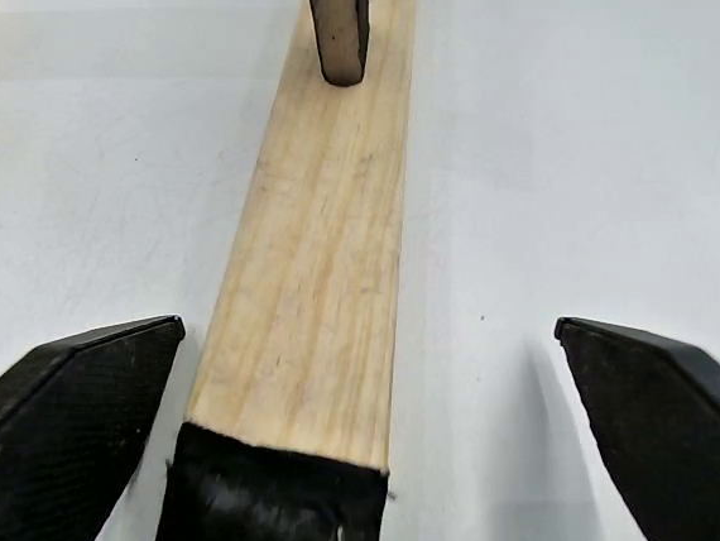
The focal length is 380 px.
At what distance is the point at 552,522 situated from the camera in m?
0.084

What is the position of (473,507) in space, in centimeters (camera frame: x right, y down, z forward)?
(2.7, 5.6, 8.5)

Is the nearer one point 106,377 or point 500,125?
point 106,377

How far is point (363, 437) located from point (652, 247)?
0.365 feet

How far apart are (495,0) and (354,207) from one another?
12.9 cm

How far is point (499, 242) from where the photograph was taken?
0.119 metres

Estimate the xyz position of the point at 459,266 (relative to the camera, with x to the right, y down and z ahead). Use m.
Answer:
(0.030, -0.001, 0.115)

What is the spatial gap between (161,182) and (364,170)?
0.231 ft

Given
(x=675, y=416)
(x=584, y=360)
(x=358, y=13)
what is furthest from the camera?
(x=358, y=13)

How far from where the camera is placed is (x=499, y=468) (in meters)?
0.089

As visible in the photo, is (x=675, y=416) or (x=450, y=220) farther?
(x=450, y=220)

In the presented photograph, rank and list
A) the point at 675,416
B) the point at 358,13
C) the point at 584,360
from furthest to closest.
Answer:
the point at 358,13, the point at 584,360, the point at 675,416

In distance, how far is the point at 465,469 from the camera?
0.291ft

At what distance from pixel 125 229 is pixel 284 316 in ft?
0.230

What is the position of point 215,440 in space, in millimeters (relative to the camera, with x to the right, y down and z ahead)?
(-28, 34, 74)

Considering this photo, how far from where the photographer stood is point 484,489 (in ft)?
0.285

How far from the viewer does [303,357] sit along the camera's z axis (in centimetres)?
8.2

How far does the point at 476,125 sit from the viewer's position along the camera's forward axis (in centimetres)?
14.0

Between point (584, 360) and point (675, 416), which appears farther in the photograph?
point (584, 360)

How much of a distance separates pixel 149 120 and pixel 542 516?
17.1cm

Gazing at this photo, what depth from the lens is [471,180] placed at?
0.425 feet

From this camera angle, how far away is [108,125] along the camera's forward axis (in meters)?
0.142
